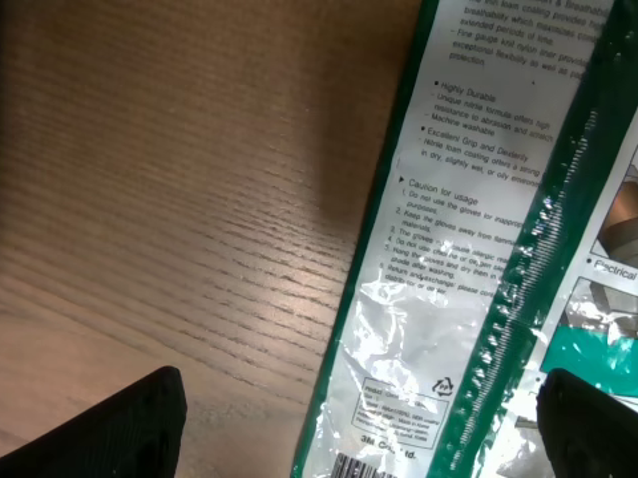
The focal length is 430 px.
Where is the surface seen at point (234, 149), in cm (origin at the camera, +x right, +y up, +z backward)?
(-3.2, 3.4, -16.7)

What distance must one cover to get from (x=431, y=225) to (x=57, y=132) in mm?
149

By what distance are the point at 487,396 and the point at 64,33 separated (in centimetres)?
21.0

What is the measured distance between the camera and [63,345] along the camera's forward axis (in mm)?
202

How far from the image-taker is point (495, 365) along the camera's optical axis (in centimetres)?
15.5

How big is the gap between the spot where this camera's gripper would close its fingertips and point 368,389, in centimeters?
7.8

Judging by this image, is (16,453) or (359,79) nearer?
(16,453)

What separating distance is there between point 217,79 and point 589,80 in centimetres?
12.7

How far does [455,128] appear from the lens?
0.458ft

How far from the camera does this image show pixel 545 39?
4.96 inches

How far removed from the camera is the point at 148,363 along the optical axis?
0.643 feet

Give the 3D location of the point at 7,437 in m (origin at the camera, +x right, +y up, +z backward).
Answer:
(-0.149, -0.096, -0.221)

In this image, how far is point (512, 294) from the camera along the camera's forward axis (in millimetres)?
149

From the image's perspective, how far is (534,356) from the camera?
0.151 metres

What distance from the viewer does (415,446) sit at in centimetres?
16.8

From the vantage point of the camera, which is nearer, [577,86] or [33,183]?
[577,86]

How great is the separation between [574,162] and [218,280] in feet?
0.457

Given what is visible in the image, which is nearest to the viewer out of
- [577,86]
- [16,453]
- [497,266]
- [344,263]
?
[16,453]

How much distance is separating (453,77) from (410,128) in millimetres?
21

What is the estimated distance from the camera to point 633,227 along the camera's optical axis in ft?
0.437

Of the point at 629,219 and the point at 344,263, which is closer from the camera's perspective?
the point at 629,219

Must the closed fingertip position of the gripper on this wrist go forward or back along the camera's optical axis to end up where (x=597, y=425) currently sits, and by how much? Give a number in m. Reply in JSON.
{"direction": "back", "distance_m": 0.027}

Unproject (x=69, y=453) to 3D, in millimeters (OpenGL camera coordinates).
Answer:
(-37, -32, -67)

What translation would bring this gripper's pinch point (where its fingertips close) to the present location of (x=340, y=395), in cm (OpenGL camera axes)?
(0.1, -2.8, -7.7)

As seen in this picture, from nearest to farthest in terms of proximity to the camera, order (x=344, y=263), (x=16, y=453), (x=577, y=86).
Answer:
(x=16, y=453) → (x=577, y=86) → (x=344, y=263)

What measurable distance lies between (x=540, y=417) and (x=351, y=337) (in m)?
0.083

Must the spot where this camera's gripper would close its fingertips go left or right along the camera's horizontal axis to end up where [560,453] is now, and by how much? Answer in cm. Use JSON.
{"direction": "right", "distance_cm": 4.0}
